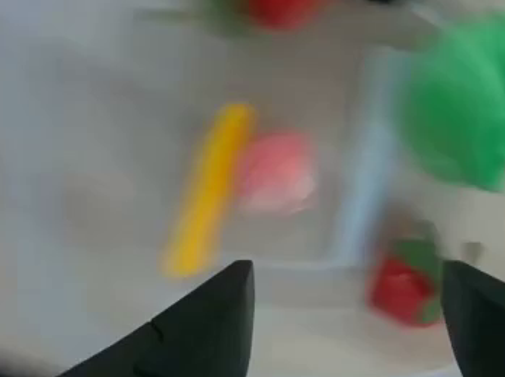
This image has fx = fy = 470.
Taking the gripper as zero, is the green ball's sideways error toward the camera's right or left? Answer: Right
Holding the gripper still, which way must the green ball be shifted, left or right as the camera sees it, to end up at the gripper? Answer: Left
